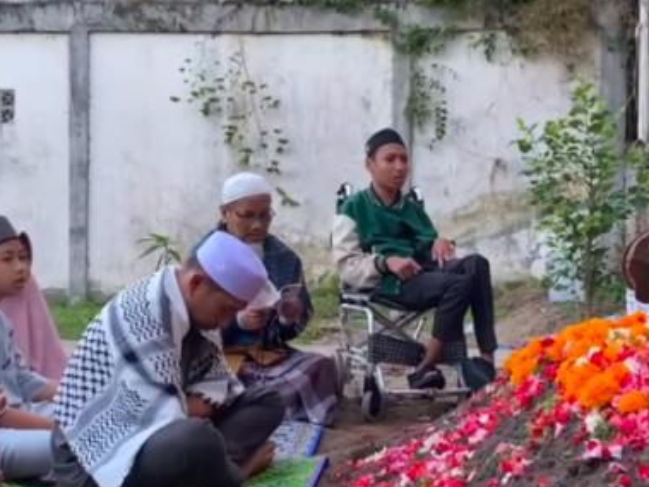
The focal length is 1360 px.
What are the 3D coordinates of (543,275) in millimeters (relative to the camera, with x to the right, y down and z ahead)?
(1988, 287, 12303)

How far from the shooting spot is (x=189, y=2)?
1301cm

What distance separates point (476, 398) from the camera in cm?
584

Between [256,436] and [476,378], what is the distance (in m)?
1.80

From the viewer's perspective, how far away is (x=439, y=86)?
12.7 metres

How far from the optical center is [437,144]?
41.7 ft

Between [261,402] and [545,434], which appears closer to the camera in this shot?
[545,434]

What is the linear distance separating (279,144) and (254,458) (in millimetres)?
7640

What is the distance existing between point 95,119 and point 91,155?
352 millimetres

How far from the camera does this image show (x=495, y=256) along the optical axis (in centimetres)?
1266

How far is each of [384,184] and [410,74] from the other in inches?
220

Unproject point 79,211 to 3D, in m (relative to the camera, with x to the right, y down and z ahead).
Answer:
(-2.38, -0.31, 13.26)

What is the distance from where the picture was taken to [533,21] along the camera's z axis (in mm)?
12444

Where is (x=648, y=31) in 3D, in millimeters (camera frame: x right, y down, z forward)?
(2801, -1830, 11699)

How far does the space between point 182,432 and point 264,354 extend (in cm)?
194

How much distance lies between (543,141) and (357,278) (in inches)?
194

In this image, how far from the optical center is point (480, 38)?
1257cm

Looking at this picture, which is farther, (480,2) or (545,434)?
(480,2)

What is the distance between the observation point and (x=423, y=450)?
529 centimetres

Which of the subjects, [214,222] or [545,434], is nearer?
[545,434]

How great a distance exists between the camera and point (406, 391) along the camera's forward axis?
23.2 feet

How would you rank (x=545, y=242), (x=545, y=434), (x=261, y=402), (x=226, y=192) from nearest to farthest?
(x=545, y=434) → (x=261, y=402) → (x=226, y=192) → (x=545, y=242)

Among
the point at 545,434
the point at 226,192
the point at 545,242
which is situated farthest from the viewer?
the point at 545,242
